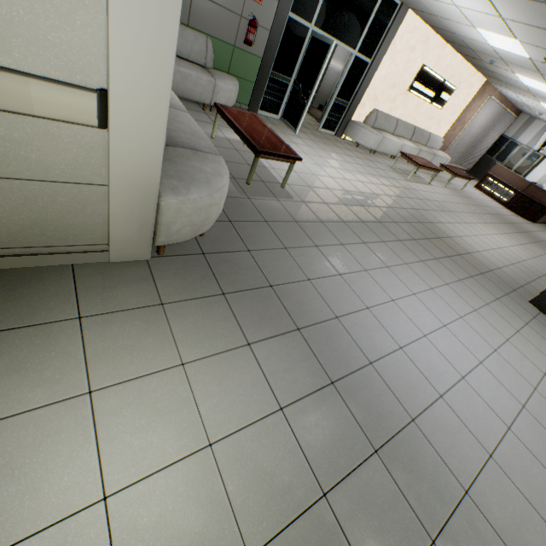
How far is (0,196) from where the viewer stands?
1488 millimetres

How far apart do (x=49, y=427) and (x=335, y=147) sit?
27.1 feet

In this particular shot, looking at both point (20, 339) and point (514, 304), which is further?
point (514, 304)

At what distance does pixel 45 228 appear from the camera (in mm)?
1723

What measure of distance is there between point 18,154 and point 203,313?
1.39m

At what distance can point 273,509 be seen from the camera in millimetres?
1409

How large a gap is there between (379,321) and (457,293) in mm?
1998

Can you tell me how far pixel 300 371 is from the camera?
6.75 feet

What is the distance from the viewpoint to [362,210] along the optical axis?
16.3 ft

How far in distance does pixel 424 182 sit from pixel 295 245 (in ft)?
26.0

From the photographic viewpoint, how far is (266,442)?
1623 millimetres

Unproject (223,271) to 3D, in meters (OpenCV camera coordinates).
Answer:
(-0.46, -0.01, 2.50)

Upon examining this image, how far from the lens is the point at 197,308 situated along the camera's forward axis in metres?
2.11

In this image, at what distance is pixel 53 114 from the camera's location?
1.31m

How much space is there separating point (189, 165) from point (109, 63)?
3.34ft

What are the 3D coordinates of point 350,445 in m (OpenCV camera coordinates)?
(0.51, 1.14, 1.80)

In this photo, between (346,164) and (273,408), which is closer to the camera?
(273,408)

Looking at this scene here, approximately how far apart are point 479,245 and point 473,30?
15.6 feet

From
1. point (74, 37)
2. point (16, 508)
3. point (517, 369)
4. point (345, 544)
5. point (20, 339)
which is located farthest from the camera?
point (517, 369)

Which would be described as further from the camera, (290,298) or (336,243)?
(336,243)

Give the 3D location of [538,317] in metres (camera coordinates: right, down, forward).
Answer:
(4.43, 0.75, 4.55)

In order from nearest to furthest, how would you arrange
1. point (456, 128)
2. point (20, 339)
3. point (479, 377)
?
point (20, 339), point (479, 377), point (456, 128)

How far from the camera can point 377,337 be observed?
8.75 ft
